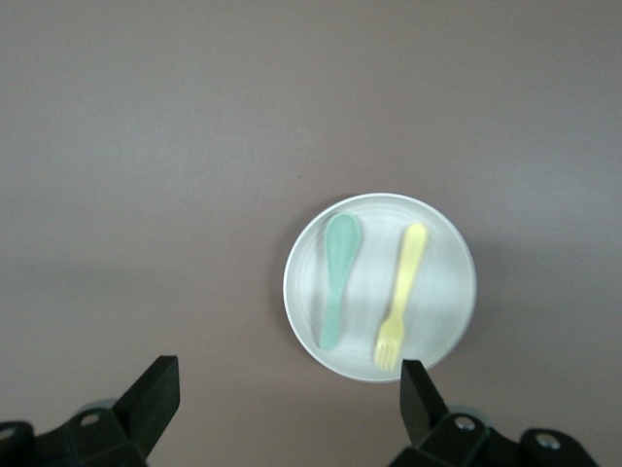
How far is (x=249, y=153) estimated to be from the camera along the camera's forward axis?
1.316 ft

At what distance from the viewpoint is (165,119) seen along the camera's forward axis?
39.7 centimetres

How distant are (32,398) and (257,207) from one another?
33.1 cm

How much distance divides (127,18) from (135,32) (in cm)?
1.6

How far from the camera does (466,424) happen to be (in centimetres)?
10.3

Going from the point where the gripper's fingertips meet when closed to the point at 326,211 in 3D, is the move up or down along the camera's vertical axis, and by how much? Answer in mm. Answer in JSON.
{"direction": "up", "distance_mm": 89}

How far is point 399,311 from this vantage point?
1.349ft

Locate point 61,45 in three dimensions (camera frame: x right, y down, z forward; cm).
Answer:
(-26.3, -20.0, 38.9)

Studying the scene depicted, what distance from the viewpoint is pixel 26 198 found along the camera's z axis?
401 millimetres

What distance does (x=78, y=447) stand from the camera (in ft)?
0.30

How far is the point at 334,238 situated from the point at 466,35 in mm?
256

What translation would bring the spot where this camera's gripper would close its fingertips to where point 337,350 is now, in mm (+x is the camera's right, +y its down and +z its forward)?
(37, 63, 253)

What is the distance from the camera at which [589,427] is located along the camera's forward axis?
43.0 cm

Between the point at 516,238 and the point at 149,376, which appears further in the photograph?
the point at 516,238

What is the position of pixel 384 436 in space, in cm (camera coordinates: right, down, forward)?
(8.1, 22.7, 42.9)

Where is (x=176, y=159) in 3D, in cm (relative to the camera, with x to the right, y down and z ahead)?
(-14.7, -8.4, 40.0)

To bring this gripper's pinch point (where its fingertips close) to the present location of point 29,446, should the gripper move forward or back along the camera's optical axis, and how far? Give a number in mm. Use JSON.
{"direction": "back", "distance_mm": 66}

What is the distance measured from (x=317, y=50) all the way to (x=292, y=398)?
380 mm

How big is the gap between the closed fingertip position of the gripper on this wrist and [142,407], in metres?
0.06

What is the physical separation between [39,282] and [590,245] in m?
0.61

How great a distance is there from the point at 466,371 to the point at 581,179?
9.72 inches

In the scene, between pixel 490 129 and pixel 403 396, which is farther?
pixel 490 129

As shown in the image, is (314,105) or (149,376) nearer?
(149,376)

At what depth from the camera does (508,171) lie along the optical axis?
0.41 metres

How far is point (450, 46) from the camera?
39.5 cm
